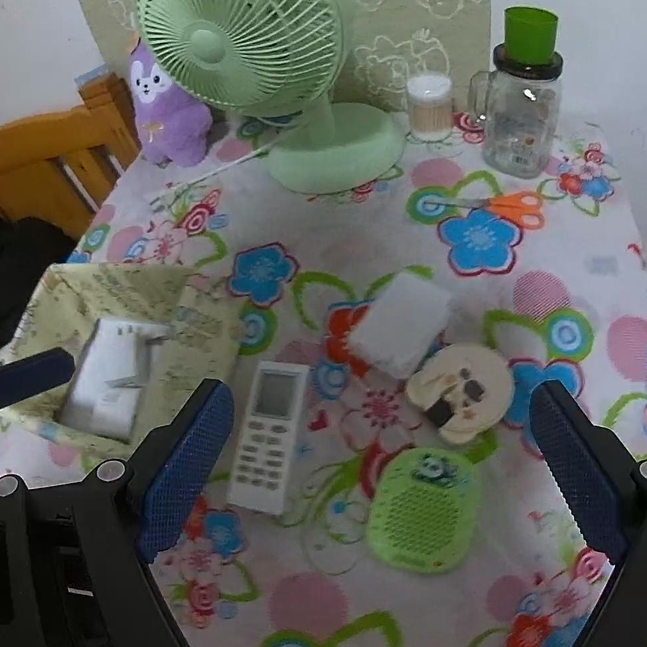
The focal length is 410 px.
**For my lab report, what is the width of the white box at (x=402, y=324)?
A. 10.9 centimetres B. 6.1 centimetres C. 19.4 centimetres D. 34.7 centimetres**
B

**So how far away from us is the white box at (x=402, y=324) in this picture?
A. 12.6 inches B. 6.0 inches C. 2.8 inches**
A

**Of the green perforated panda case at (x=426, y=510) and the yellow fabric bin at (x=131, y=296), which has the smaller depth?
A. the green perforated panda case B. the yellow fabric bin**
A

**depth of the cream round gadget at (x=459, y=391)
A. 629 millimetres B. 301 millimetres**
B

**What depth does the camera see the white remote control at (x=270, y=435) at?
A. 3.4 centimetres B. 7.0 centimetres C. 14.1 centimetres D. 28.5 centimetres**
D

